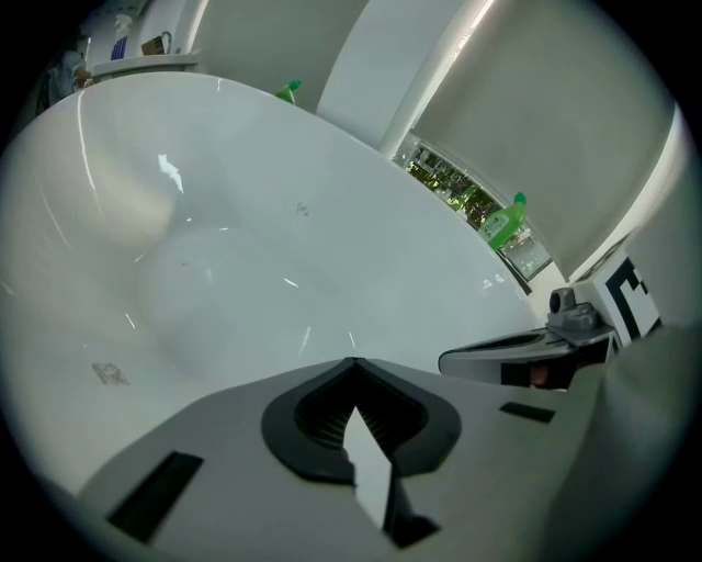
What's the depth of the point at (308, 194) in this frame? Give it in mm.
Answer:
377
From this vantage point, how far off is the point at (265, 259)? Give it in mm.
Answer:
474
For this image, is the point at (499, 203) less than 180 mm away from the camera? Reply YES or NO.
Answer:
NO.
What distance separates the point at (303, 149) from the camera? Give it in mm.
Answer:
326
